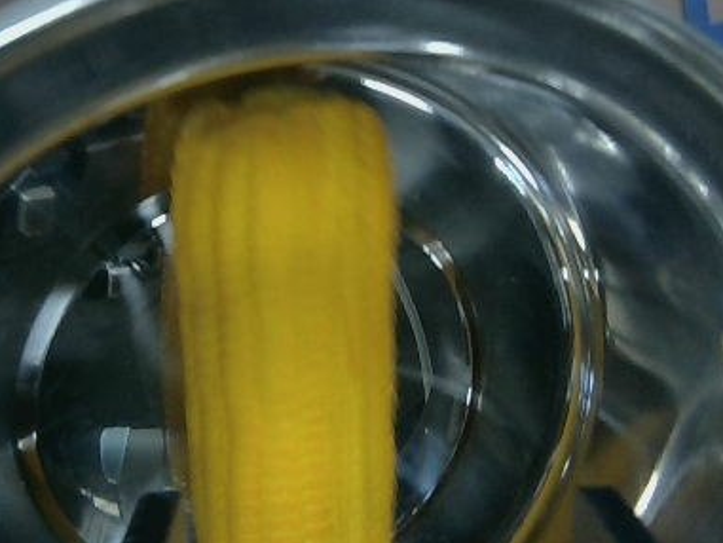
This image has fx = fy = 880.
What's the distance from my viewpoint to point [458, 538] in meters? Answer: 0.274m
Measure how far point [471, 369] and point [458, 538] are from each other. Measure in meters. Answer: 0.051m
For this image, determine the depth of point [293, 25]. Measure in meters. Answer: 0.145m
